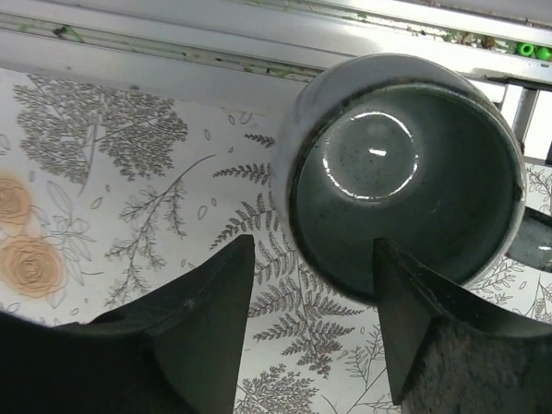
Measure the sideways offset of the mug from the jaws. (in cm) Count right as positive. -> 4.4
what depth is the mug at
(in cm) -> 20.4
